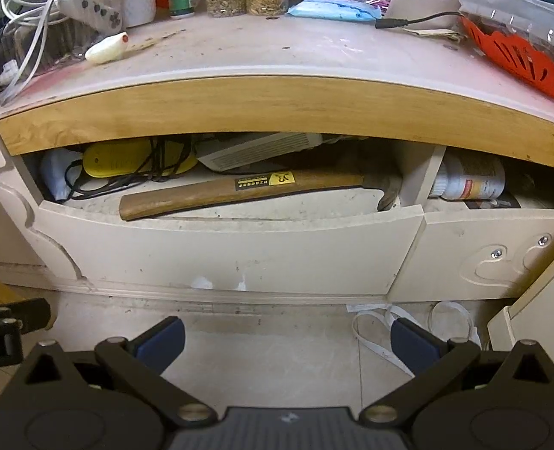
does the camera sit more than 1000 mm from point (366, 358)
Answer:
No
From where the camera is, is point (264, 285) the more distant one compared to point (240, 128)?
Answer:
Yes
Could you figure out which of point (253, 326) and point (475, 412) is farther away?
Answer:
Point (253, 326)
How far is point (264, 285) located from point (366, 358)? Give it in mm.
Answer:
~184 mm
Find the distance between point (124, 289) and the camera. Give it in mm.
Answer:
~454 mm
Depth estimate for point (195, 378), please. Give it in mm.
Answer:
~404 mm
